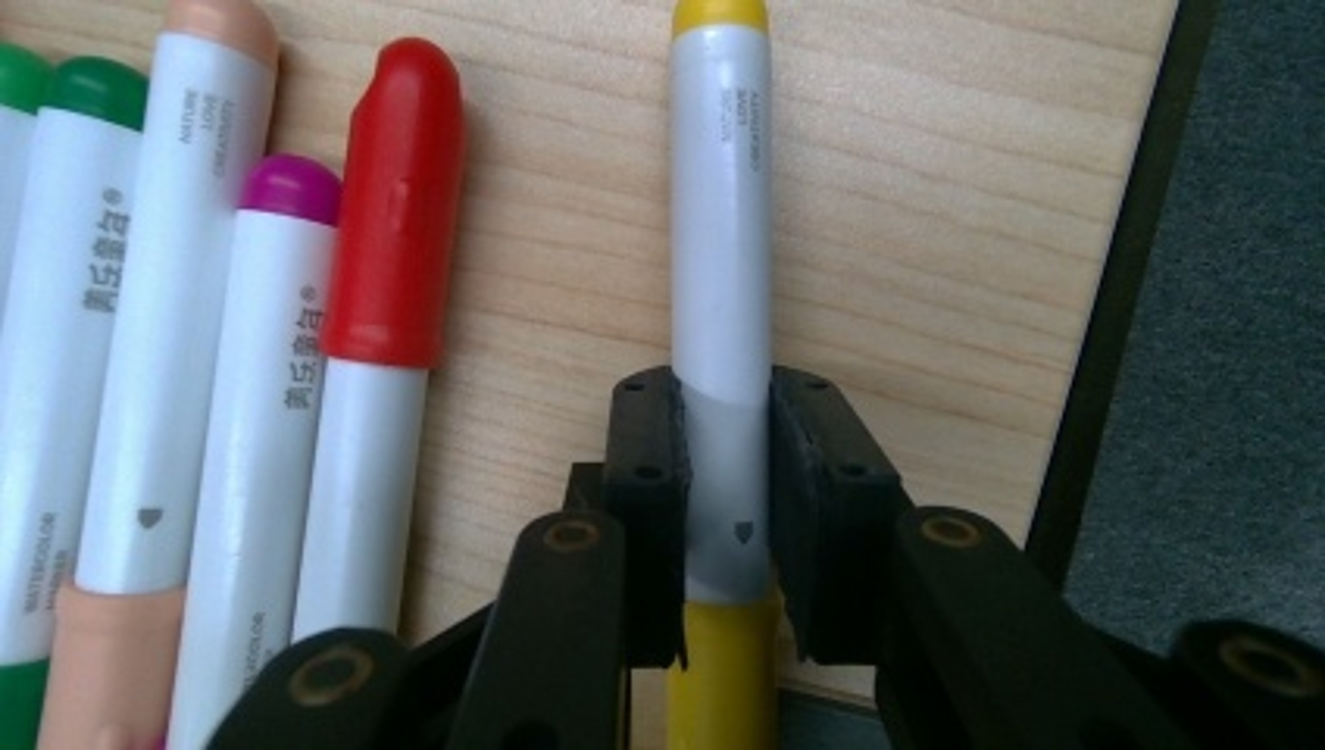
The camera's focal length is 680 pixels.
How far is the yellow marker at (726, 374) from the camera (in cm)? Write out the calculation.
Actual size: about 1.2 cm
Opposite edges: (678, 374), (771, 375)
Apparent size = sqrt((771 - 678)^2 + (375 - 374)^2) = 93 px
Depth = focal length * actual size / apparent size = 680 * 1.2 / 93 = 8.8 cm
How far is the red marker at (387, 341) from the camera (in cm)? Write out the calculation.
Actual size: about 1.7 cm
Opposite edges: (322, 335), (443, 348)
Apparent size = sqrt((443 - 322)^2 + (348 - 335)^2) = 122 px
Depth = focal length * actual size / apparent size = 680 * 1.7 / 122 = 9.5 cm
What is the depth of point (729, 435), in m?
0.082
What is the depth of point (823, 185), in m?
0.110
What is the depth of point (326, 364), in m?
0.101
